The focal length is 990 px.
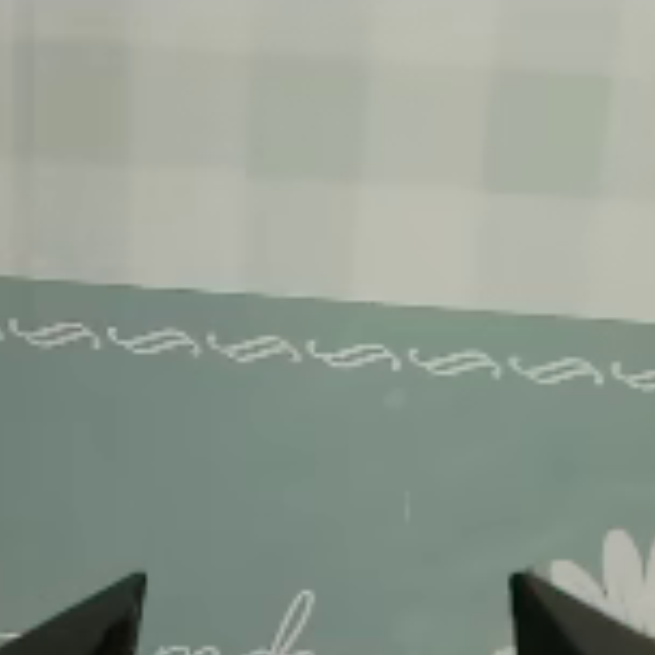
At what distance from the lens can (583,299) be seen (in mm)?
342

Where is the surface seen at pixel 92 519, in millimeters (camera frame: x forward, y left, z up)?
(359, 87, -71)

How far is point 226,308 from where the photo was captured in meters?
0.348

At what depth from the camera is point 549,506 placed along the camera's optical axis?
35.1 centimetres

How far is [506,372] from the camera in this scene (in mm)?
346

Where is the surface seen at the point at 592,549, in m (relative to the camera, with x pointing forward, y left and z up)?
(0.352, -0.096, -0.080)

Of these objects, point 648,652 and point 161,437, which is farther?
point 161,437

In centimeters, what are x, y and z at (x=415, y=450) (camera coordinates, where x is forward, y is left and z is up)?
(35.1, -3.2, -4.4)

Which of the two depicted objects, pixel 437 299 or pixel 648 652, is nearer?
pixel 648 652

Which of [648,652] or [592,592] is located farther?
[592,592]

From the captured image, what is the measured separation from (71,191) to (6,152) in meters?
0.025

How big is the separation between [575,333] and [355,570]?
116mm

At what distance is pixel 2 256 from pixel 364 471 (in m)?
0.148

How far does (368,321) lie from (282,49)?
95 millimetres

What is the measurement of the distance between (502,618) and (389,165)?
16.8cm

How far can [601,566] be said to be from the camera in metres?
0.352

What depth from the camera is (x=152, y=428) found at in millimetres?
354

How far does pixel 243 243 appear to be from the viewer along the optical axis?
1.132ft

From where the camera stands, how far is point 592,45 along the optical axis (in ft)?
1.089

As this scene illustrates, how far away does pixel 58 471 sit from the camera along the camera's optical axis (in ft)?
1.172
